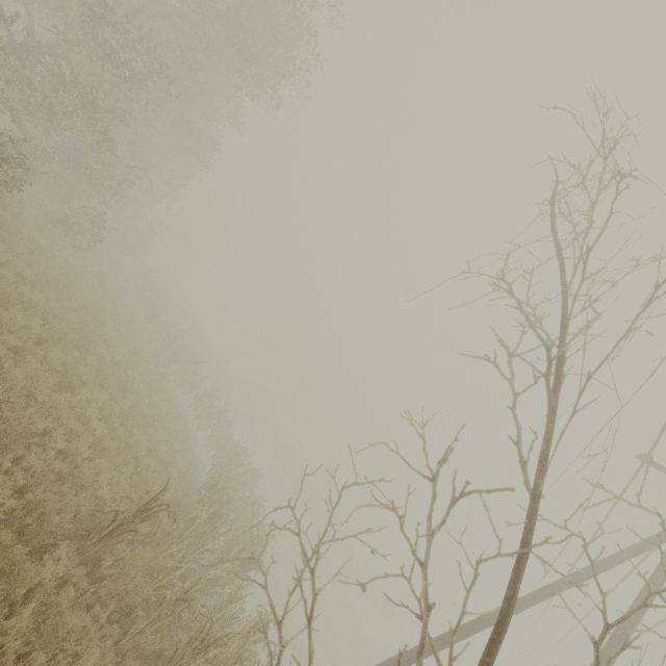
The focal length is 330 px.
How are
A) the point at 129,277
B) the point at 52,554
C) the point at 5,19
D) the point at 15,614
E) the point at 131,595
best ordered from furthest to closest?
the point at 129,277, the point at 5,19, the point at 131,595, the point at 52,554, the point at 15,614

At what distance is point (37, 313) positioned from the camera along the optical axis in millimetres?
9945

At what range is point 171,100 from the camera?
19.0 meters

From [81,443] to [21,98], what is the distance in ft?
41.4

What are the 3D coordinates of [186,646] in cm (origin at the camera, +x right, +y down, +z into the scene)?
(-252, 540, 573)

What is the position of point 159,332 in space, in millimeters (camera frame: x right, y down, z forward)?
(-11748, -35, 22578)

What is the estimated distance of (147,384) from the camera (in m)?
14.6

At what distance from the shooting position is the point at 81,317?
11.7 m

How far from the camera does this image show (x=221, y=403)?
107 ft

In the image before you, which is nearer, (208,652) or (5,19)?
(208,652)

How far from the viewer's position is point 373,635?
32.2m

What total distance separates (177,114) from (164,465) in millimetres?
19766

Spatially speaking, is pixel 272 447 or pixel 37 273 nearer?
pixel 37 273

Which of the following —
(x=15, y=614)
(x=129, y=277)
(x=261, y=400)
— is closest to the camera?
(x=15, y=614)

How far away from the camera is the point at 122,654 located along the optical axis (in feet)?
19.5

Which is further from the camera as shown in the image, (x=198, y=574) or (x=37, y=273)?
(x=37, y=273)

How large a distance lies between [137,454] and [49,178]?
693 inches

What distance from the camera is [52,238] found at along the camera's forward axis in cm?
1559

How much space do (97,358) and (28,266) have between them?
359 cm

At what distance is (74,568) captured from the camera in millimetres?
5605

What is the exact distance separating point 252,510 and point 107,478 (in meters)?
7.79
